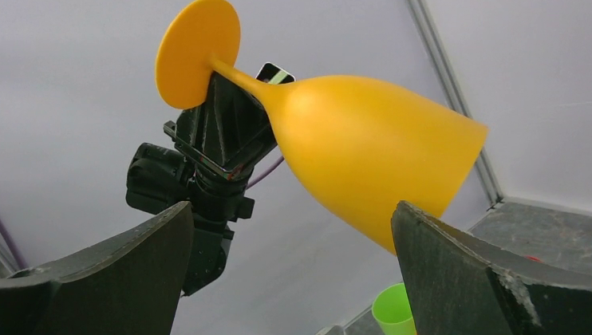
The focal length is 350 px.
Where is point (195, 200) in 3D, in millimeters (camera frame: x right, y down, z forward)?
(-105, 34, 360)

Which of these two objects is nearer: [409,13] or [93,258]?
[93,258]

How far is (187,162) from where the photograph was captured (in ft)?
1.152

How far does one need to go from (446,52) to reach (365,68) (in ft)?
0.703

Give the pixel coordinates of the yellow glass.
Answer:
[358, 143]

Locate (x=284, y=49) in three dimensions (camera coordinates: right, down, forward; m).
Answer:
(-0.025, -0.256, 0.750)

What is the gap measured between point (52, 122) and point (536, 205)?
3.432ft

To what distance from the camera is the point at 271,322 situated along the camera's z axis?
79.3 cm

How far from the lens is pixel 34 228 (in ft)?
2.096

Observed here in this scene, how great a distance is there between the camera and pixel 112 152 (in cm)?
66.7

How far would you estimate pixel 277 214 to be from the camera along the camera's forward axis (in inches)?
30.53

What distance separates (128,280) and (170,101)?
0.521 ft

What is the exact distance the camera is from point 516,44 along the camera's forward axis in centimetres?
67.7

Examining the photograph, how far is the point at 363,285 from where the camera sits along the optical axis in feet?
2.805

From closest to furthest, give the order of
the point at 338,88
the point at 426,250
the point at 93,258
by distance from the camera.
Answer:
the point at 93,258 < the point at 426,250 < the point at 338,88

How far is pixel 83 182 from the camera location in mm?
656

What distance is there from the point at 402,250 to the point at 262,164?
64.0cm

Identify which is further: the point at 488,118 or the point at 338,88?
the point at 488,118
